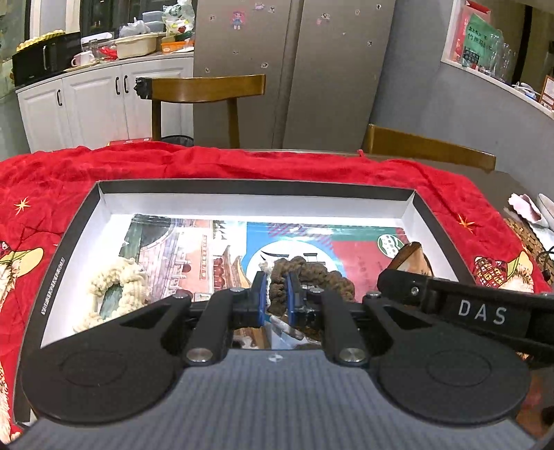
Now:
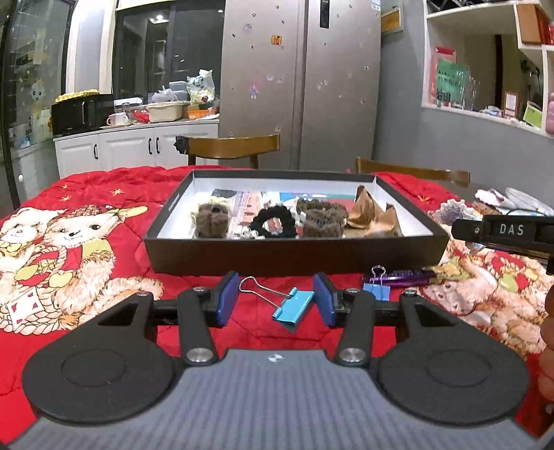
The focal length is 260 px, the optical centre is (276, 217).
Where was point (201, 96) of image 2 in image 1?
[178, 27]
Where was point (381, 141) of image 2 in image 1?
[385, 89]
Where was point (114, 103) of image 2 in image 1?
[81, 41]
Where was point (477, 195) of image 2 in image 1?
[510, 200]
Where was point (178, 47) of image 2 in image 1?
out of view
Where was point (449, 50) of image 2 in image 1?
[483, 8]
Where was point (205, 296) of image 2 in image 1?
on the gripper
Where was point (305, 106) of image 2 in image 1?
[300, 41]
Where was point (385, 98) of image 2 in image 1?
[396, 43]
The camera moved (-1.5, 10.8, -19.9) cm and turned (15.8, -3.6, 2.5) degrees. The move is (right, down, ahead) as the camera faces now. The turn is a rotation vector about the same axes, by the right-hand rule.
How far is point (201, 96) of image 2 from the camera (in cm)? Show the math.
Same point in image 1: (178, 27)
Lens distortion: too large to triangulate
Estimated depth ≈ 170.5 cm
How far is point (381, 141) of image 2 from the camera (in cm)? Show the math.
Same point in image 1: (385, 89)
Lens distortion: too large to triangulate
Estimated depth ≈ 150.0 cm
